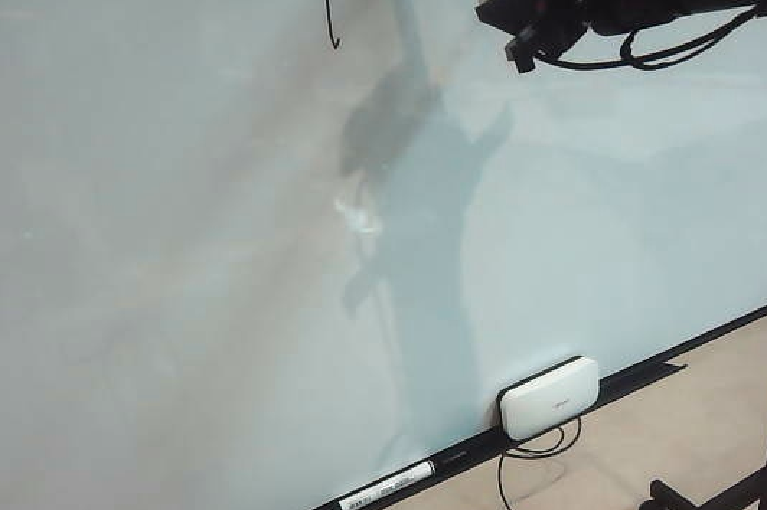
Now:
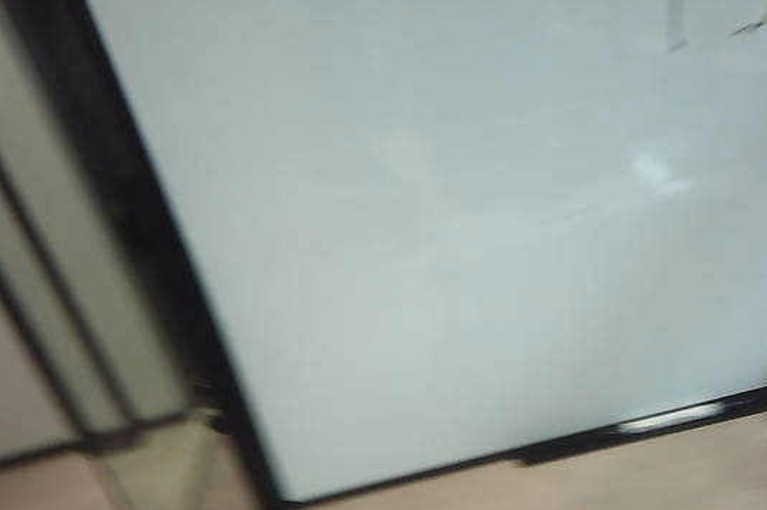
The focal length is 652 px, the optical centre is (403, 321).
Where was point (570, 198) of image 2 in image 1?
[233, 224]
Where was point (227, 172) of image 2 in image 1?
out of view
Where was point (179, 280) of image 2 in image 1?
out of view
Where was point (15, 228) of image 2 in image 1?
out of view
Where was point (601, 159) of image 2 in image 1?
[268, 173]
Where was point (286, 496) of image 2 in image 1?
out of view
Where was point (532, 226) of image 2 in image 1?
[185, 264]
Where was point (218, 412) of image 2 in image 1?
out of view
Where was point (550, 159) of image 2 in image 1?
[197, 171]
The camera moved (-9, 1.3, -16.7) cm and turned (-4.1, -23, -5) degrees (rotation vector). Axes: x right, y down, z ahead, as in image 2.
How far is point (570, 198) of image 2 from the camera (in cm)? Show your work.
Match in image 1: (233, 224)
Lens distortion: small
With the camera's turn undone = (233, 224) rotated by (4.1, 23, 5) degrees = (510, 175)
Parallax in x = 510 - 570 = -60 px
Pixels from centre = 510 - 403 = 107 px
Depth = (focal length × move right - pixels from centre × move ahead) / parallax = (652 × (-9) - 107 × (-16.7)) / (-60) = (-5868 - (-1786.9)) / (-60) = -4081.1 / (-60) = 68.0 cm
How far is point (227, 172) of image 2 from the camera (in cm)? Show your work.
Match in image 1: out of view, so can't triangulate
Estimated depth ≈ 64.1 cm
